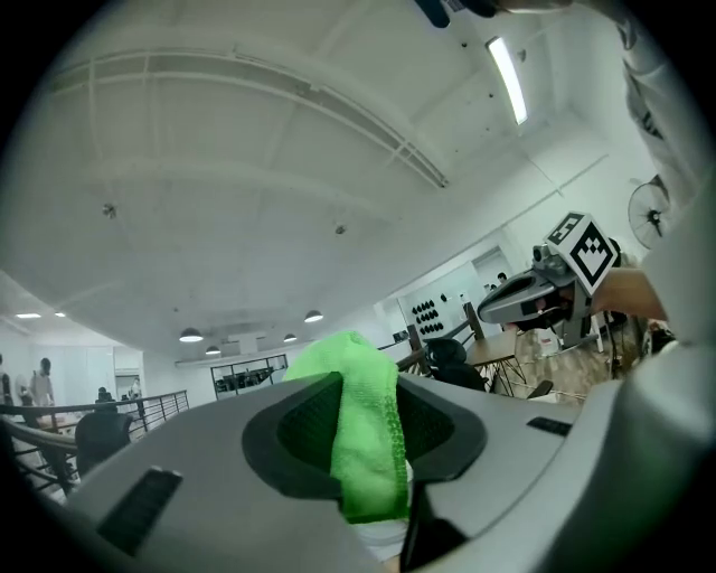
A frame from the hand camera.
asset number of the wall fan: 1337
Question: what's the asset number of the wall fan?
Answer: 1337

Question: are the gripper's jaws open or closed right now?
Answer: they're closed around something.

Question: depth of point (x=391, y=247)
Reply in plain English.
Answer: 3.71 meters.

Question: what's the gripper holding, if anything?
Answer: a bright green cloth

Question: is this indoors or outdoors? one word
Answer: indoors

